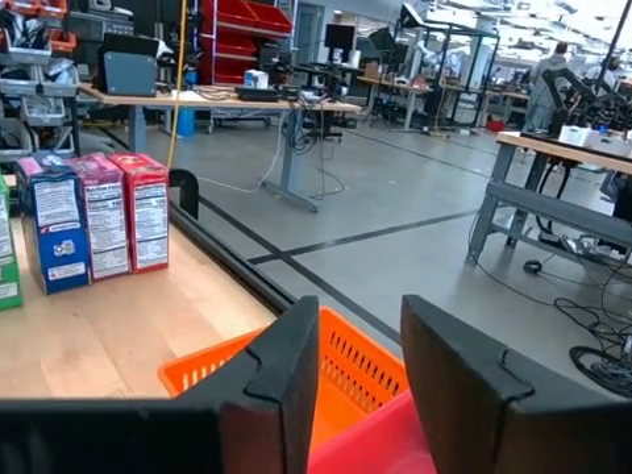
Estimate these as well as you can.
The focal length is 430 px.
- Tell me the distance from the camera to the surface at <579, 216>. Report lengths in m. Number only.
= 2.27
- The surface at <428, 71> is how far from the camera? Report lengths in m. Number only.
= 5.79
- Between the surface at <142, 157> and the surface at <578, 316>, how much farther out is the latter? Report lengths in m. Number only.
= 1.79
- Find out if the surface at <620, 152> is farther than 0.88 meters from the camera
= yes
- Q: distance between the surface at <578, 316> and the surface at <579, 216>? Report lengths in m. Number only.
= 0.54
